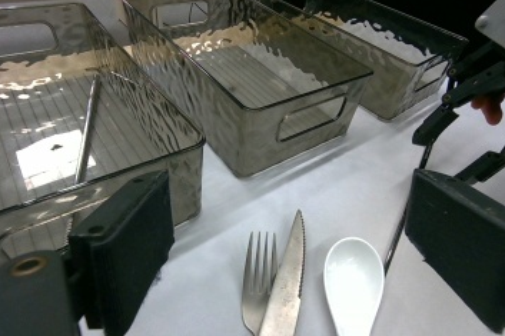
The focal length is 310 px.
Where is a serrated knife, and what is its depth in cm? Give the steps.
Pixel: (285, 279)
Opposite edges: (278, 272), (302, 279)
Span in the image = √((302 - 278)² + (279 - 272)²) = 25 px
Physical span ≈ 1.7 cm
Depth = focal length × physical span / span in the image = 310 × 1.7 / 25 = 21.1 cm
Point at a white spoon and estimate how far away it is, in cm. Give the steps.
Pixel: (354, 272)
Opposite edges: (325, 286), (382, 286)
Span in the image = 382 - 325 = 57 px
Physical span ≈ 4.0 cm
Depth = focal length × physical span / span in the image = 310 × 4.0 / 57 = 21.8 cm
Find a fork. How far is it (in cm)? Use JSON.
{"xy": [258, 276], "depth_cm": 21.5}
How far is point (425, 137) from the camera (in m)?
0.284
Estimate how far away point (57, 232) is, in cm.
16.6
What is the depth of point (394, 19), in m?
0.468
